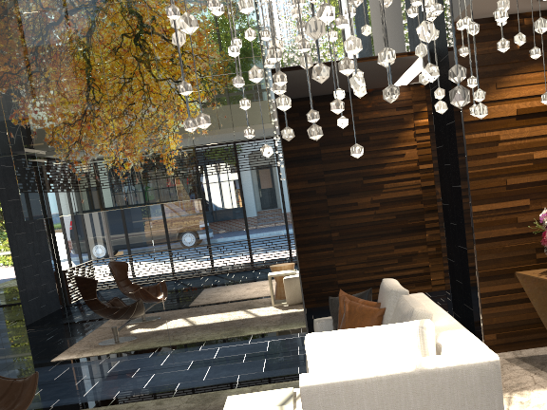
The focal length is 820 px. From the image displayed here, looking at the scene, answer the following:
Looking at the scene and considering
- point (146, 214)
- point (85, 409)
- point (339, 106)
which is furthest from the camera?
point (146, 214)

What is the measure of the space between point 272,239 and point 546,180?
9.17ft

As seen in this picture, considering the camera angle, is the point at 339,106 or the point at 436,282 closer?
the point at 339,106

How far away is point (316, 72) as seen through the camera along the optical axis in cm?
185

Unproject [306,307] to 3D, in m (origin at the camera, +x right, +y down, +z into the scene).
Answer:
(0.45, 1.41, 11.29)

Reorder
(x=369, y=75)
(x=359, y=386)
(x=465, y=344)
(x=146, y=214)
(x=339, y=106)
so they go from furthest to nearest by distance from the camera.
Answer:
(x=369, y=75)
(x=146, y=214)
(x=465, y=344)
(x=359, y=386)
(x=339, y=106)

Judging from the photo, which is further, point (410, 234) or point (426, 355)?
point (410, 234)

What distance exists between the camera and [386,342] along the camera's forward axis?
4235 millimetres

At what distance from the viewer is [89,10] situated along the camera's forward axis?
7.43 metres

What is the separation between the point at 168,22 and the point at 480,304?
3.59 metres

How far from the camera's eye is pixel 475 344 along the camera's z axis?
432 centimetres

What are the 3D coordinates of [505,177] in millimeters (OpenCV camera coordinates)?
(1958, -236, 6904)

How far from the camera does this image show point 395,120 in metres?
11.2

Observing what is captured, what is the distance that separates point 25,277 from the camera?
842 cm

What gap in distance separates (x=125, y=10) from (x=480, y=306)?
12.9 ft

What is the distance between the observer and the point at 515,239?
691cm

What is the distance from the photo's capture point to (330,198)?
11245 mm

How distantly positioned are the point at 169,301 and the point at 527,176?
373 cm

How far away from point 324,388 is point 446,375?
625 millimetres

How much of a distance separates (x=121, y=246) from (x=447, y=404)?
5.03m

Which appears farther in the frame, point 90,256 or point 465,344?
point 90,256

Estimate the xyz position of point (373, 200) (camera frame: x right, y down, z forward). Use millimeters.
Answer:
(1365, -50, 11222)

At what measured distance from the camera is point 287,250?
8345 mm
